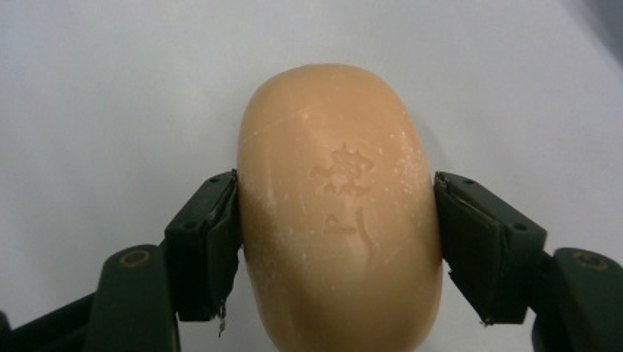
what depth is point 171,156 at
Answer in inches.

Around 5.4 inches.

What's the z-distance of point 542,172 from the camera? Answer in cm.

Roughly 14.7 centimeters.

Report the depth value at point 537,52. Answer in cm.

Point 537,52 sits about 15.6 centimeters away.

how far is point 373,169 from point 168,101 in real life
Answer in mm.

Just about 105 millimeters.

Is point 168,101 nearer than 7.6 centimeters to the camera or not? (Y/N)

N

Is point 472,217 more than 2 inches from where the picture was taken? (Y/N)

Y

